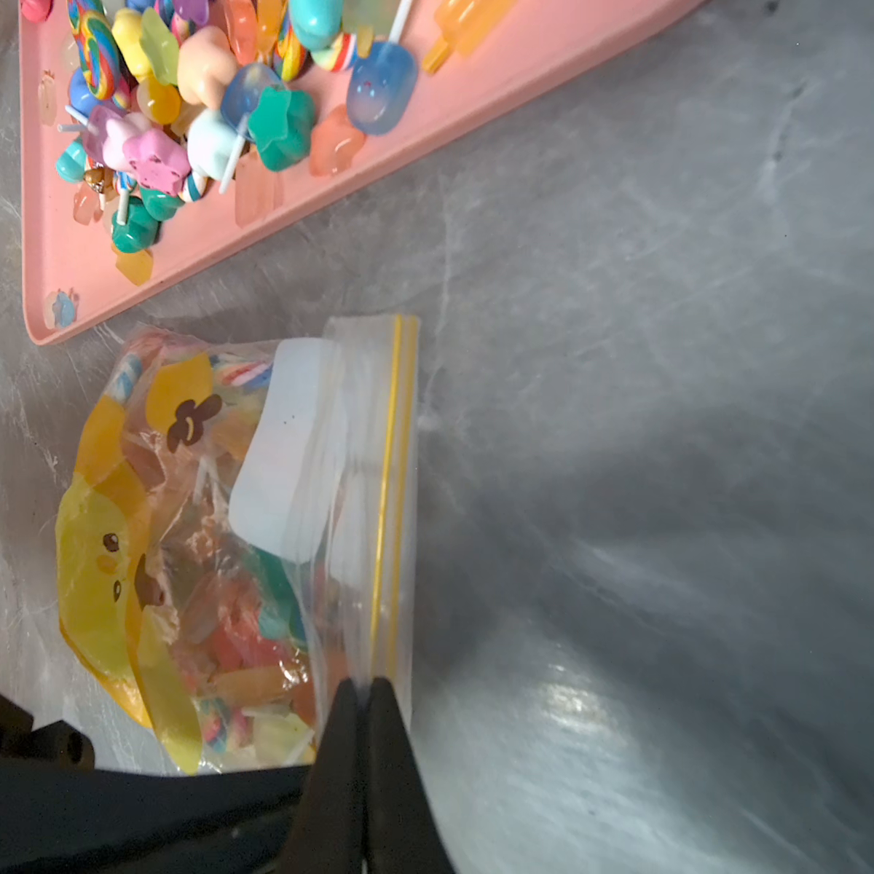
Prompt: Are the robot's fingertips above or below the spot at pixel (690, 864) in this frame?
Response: Above.

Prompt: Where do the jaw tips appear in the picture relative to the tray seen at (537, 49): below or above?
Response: Below.

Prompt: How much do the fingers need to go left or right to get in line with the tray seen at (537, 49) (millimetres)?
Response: Right 40 millimetres.

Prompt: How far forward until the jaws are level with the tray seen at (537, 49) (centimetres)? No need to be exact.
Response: Roughly 8 centimetres.

